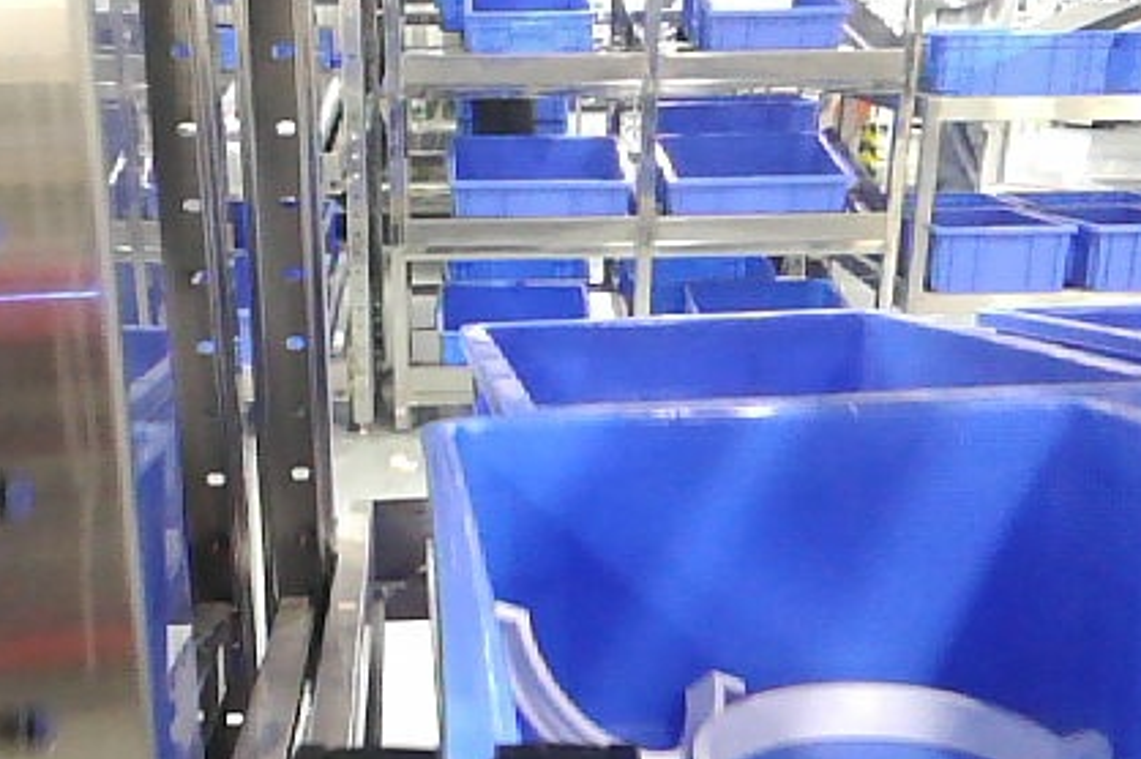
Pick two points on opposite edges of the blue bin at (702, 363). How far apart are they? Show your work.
Actual span ≈ 37.5 cm
Edge pixels: (473, 363), (1120, 363)
Span in the image = 1120 - 473 = 647 px
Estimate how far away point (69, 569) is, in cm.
25.5
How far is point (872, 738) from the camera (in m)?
0.637
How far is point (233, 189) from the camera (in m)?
0.912
